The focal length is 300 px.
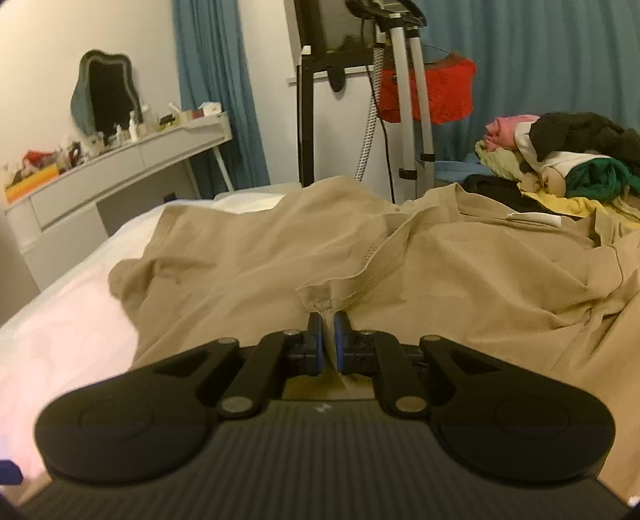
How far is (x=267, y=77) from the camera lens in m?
1.577

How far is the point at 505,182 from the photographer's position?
0.832m

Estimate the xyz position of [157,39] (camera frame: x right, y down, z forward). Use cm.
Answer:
(-105.0, -132.1, 127.7)

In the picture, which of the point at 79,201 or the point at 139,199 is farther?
the point at 139,199

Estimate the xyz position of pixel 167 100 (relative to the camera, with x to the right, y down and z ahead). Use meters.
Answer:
(-0.990, -0.943, 1.496)

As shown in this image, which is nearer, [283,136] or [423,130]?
[423,130]

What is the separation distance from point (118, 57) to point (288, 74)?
1.017 meters

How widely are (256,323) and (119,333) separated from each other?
0.567 ft

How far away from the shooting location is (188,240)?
24.7cm

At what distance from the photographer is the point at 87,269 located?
32.4cm

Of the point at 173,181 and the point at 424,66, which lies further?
the point at 173,181

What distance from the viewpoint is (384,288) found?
0.164 meters

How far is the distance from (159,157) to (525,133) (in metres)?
1.458

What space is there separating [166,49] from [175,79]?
0.754 feet

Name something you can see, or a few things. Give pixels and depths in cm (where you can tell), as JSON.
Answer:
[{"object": "tripod", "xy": [404, 80], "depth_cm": 69.9}, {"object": "white dresser", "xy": [120, 176], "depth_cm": 97.1}, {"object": "tan T-shirt", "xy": [460, 272]}]

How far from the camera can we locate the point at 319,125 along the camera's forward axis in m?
1.560

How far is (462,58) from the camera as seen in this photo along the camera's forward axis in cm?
71.4

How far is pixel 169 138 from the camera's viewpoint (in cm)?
118.4
